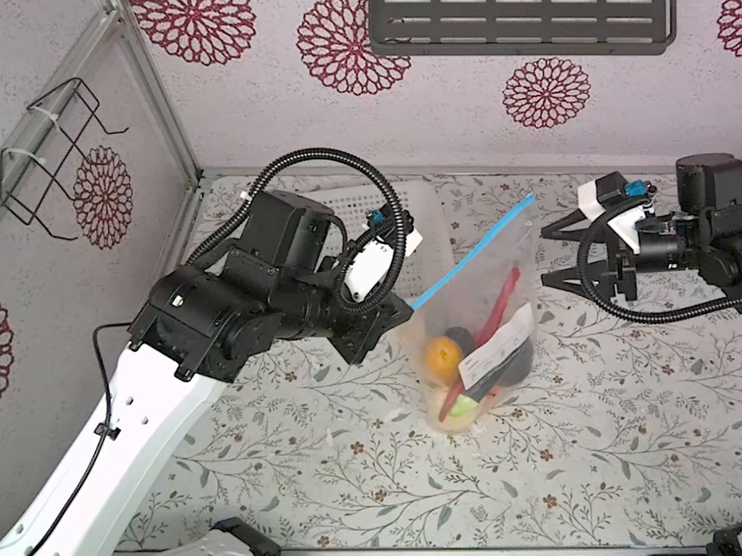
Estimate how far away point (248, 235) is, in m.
0.475
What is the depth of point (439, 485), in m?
0.841
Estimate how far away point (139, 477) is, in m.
0.411
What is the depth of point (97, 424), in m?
0.400
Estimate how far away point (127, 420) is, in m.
0.400
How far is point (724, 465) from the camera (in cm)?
85.8
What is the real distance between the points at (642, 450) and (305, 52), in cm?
86.8
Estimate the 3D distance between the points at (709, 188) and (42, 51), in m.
0.890
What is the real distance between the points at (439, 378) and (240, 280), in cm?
33.8
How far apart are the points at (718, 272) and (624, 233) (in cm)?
9.7
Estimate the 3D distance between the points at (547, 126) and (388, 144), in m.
0.334
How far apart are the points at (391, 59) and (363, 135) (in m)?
0.184
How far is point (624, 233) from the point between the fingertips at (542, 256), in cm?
11.1
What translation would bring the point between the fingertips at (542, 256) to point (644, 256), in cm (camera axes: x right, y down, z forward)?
9.9, -0.3, -6.0
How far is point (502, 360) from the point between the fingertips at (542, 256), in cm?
19.2
